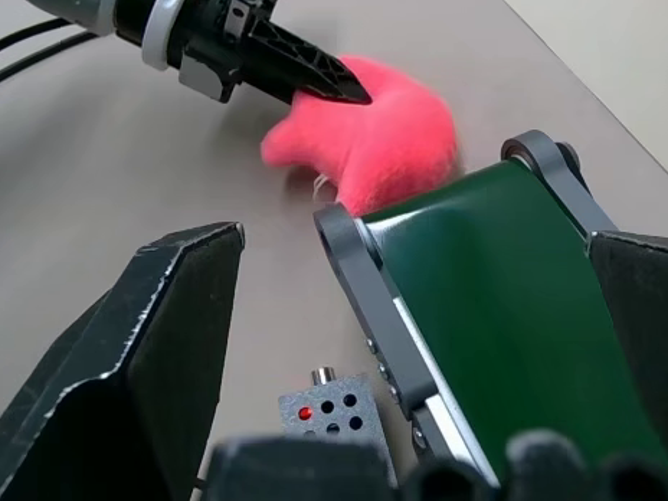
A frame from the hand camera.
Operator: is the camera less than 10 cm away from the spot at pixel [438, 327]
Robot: No.
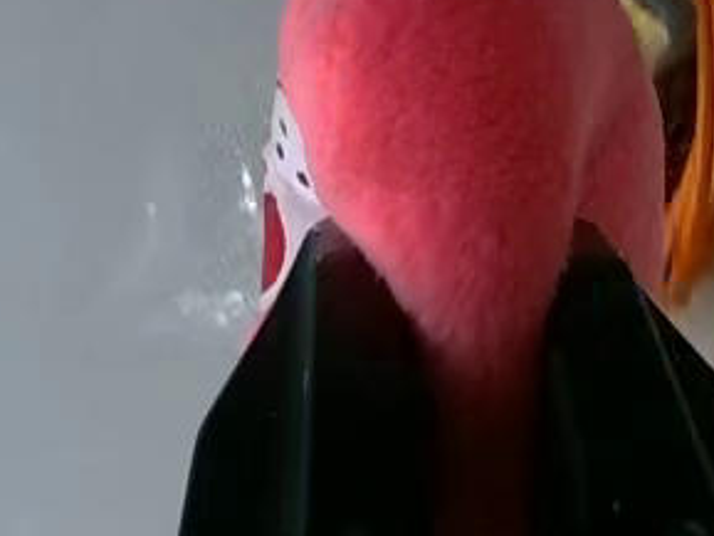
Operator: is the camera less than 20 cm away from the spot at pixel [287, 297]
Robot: Yes.
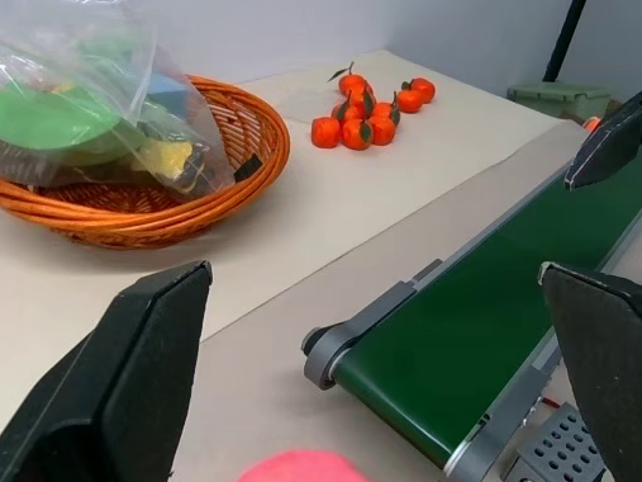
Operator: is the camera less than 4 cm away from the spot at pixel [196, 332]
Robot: No.
